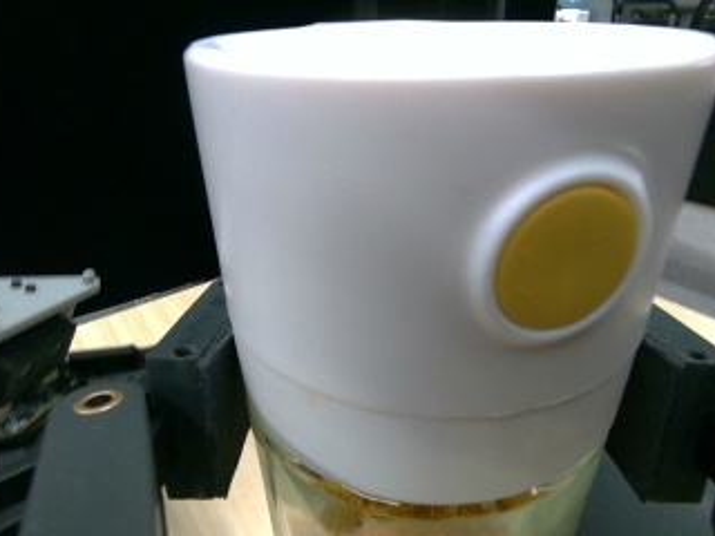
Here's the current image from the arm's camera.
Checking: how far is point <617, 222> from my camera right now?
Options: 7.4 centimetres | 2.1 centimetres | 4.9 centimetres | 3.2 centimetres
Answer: 4.9 centimetres
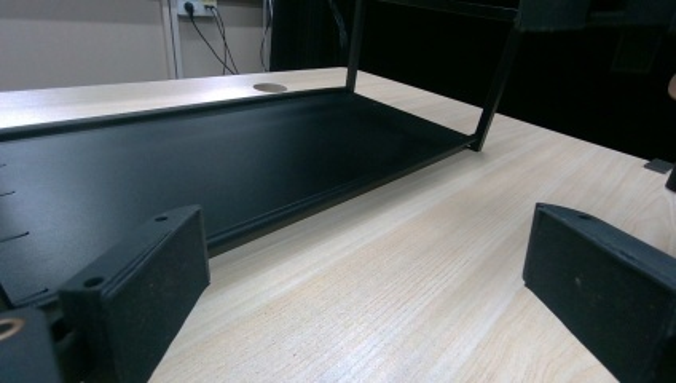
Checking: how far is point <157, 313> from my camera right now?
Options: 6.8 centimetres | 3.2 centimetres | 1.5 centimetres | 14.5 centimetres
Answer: 6.8 centimetres
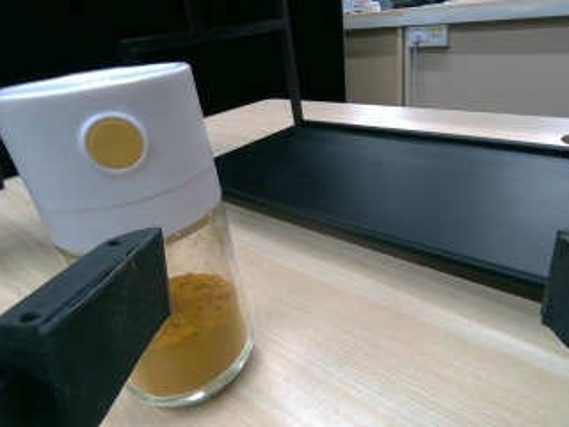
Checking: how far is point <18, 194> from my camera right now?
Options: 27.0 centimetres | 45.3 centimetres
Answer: 45.3 centimetres
